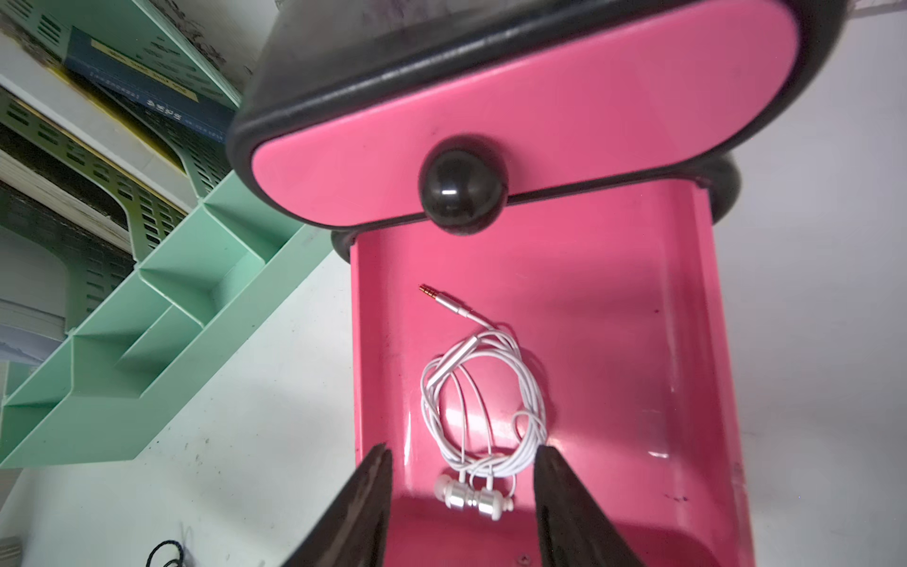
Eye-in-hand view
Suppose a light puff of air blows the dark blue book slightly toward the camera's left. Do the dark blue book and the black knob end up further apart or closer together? further apart
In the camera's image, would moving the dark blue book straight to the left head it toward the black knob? no
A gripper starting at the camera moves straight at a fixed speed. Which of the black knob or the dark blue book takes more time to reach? the dark blue book
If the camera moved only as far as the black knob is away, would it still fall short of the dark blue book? yes
